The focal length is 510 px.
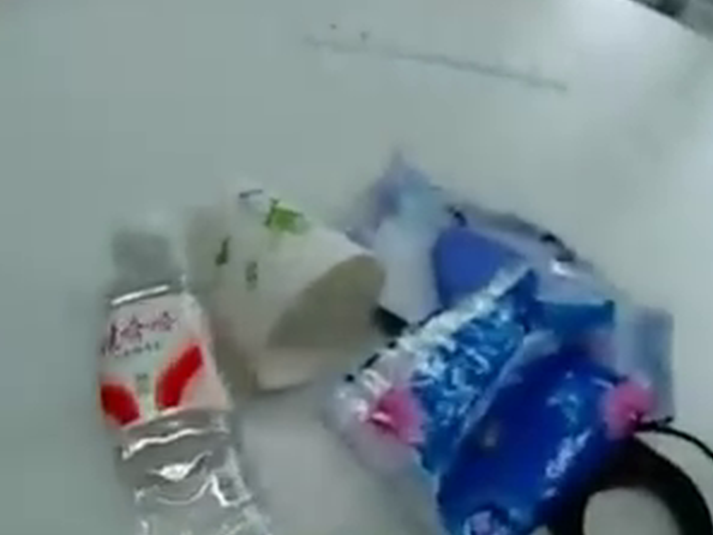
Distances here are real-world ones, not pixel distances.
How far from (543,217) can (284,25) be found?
0.321m

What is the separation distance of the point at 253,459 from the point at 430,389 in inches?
3.42

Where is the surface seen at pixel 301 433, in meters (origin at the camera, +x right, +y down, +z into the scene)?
(-0.028, 0.072, 0.222)

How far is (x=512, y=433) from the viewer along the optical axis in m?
0.216

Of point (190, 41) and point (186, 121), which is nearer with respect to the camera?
point (186, 121)

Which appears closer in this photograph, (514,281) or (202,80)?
(514,281)

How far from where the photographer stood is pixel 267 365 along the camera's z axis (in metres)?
0.207

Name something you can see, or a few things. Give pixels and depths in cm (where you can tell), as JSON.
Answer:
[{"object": "clear water bottle", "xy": [183, 435]}, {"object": "round white tabletop", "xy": [510, 27], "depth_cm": 59.5}, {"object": "tipped white paper cup", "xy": [279, 281], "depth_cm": 19.9}]

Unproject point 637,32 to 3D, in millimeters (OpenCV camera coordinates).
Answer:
(478, -472, 789)

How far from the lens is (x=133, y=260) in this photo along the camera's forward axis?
0.723 feet

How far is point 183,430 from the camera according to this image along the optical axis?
0.541 ft

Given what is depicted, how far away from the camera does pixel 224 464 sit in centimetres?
16.9

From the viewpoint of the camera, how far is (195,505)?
15.6cm

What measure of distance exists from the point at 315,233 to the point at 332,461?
9.8 centimetres

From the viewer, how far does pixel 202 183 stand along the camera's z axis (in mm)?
313

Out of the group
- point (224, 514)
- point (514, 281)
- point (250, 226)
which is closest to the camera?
point (224, 514)

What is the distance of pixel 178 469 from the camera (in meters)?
0.159

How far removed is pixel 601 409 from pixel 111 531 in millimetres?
239
